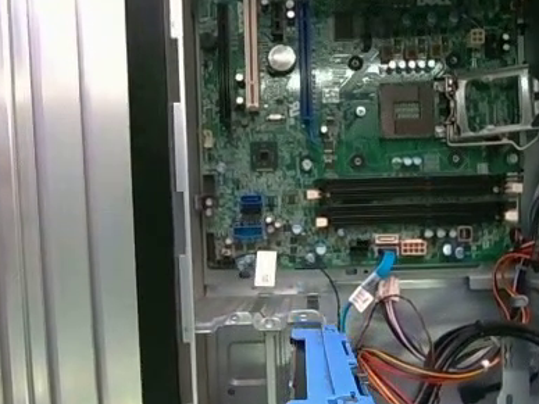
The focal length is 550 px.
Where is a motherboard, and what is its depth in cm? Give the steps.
Location: (361, 107)
Edge pixels: (200, 109), (524, 104)
Span in the image = √((524 − 200)² + (109 − 104)²) = 324 px
True span ≈ 24.5 cm
Distance from the camera = focal length × true span ÷ span in the image = 550 × 24.5 ÷ 324 = 41.6 cm
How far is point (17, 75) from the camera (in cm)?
44.4
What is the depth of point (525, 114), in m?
0.397
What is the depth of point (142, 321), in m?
0.273
